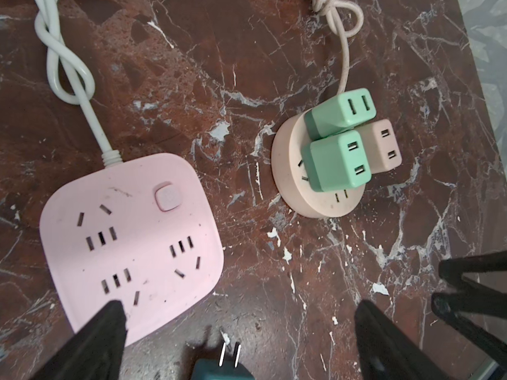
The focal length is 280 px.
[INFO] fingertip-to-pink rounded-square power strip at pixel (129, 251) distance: 10.3 cm
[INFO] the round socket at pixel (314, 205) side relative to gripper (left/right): right
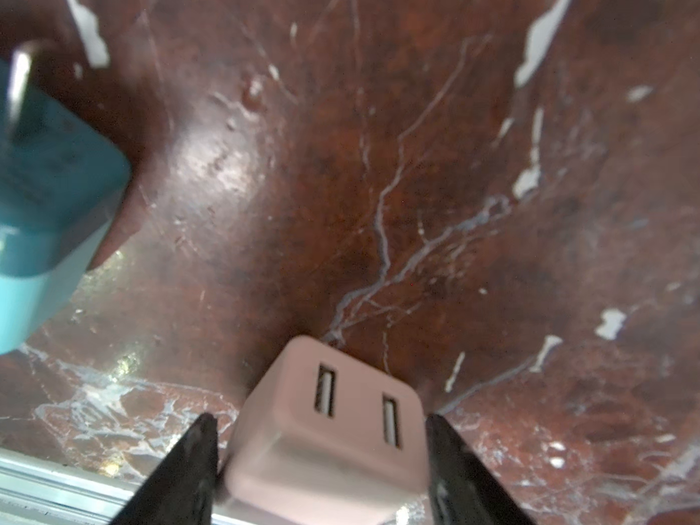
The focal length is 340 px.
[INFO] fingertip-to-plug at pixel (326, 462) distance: 2.4 cm
